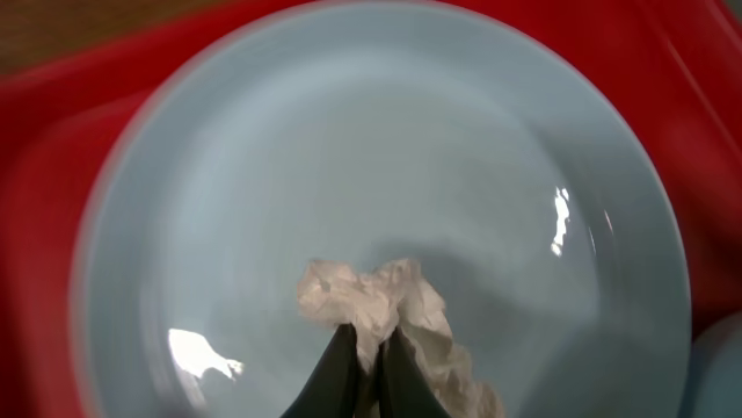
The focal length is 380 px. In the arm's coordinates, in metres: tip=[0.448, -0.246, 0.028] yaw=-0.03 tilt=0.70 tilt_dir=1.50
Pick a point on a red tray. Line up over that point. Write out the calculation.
Red tray: pixel (655, 50)
Where the gripper would land: (365, 334)
Error right in the image ≈ 0.116 m
Error up in the image ≈ 0.110 m
Image right, in the arm's axes = (cos(yaw), sin(yaw)) = (cos(-0.03), sin(-0.03)) = (1.000, -0.030)
Image up, in the arm's axes = (-sin(yaw), cos(yaw)) = (0.030, 1.000)
Move = error right × image right + error up × image up = 0.116 × (1.000, -0.030) + 0.110 × (0.030, 1.000) = (0.119, 0.107) m
Target = tip + move = (0.448, -0.246) + (0.119, 0.107) = (0.567, -0.139) m
Length of the move = √(0.119² + 0.107²) = 0.160 m
Lined up already (within 0.02 m)? 0.160 ≥ 0.02, so no
